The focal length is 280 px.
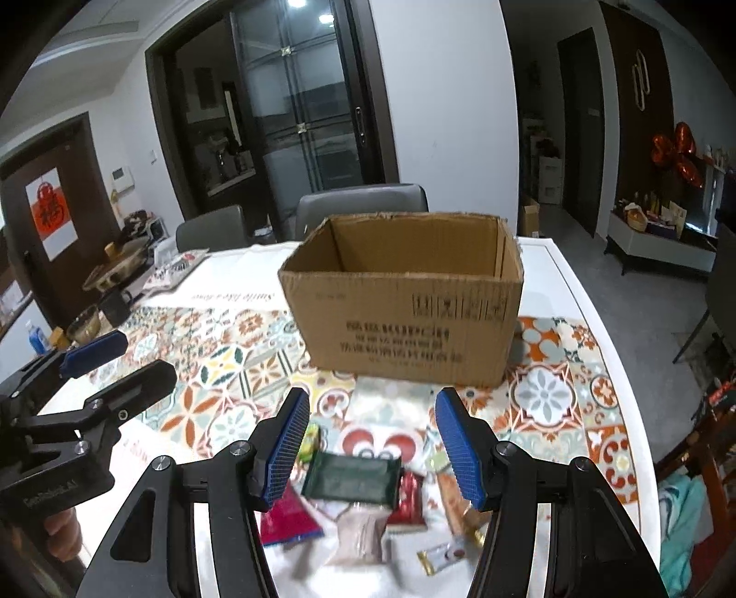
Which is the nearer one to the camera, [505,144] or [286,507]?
[286,507]

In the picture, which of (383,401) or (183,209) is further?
(183,209)

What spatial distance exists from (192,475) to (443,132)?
140.0 cm

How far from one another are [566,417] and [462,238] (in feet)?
0.826

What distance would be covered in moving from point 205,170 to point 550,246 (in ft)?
9.908

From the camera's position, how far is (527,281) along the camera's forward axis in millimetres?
452

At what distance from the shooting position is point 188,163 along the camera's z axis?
1.524m

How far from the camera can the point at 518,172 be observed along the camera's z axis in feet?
3.602

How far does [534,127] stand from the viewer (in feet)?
8.594

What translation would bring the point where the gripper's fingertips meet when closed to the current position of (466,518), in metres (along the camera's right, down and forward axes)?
(0.073, 0.121, 0.043)

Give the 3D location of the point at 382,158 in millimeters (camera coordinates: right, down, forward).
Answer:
(47, -777, 1238)

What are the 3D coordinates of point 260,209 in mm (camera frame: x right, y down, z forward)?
(-1083, -1040, 2446)

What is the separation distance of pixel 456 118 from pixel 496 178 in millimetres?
345

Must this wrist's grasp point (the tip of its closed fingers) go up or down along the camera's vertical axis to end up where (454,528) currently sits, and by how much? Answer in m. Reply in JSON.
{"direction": "down", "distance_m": 0.128}

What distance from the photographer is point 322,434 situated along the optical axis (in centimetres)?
29.0

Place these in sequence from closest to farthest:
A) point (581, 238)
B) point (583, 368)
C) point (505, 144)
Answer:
1. point (583, 368)
2. point (505, 144)
3. point (581, 238)

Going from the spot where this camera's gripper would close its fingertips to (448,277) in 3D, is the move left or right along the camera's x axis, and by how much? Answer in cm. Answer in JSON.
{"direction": "right", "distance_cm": 5.9}

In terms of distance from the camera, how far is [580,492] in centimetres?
5.2

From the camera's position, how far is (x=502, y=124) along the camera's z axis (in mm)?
970

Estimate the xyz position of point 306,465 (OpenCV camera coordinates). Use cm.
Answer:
(-6.9, 15.5, 26.2)

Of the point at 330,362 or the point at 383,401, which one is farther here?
the point at 330,362

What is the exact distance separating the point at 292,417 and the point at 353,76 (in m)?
1.531

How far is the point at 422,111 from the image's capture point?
3.365ft

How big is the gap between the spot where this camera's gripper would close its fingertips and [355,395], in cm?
20.7

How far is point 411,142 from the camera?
3.735 feet

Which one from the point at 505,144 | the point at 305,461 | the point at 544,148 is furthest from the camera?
the point at 544,148

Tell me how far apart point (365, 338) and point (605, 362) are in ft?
1.069
